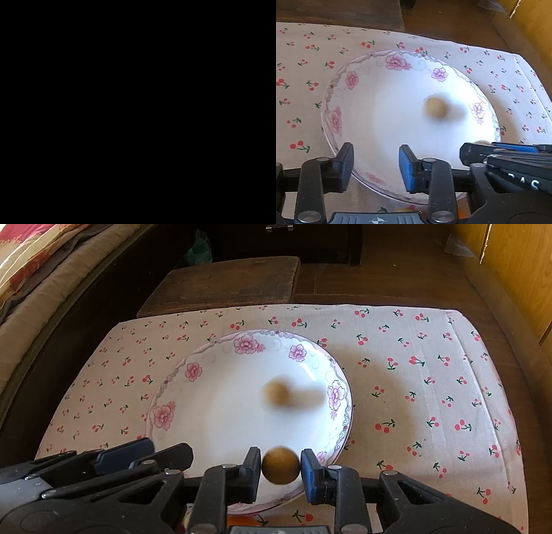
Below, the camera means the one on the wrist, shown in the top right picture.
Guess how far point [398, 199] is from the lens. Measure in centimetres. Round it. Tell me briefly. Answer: The range from the camera to point [398, 199] is 16 centimetres.
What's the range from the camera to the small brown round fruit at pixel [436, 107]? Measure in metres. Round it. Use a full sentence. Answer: The distance between the lens and the small brown round fruit at pixel [436, 107] is 0.27 metres.
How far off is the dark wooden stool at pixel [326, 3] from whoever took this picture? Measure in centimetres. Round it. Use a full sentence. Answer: The camera sees the dark wooden stool at pixel [326, 3] at a depth of 35 centimetres.
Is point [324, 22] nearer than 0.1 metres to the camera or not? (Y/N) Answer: N
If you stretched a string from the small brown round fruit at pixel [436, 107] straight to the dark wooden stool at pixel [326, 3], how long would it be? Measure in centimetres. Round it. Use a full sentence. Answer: Taking depth into account, the small brown round fruit at pixel [436, 107] and the dark wooden stool at pixel [326, 3] are 28 centimetres apart.
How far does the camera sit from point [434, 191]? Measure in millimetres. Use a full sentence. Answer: Relative to the camera, point [434, 191] sits at a depth of 80 millimetres.
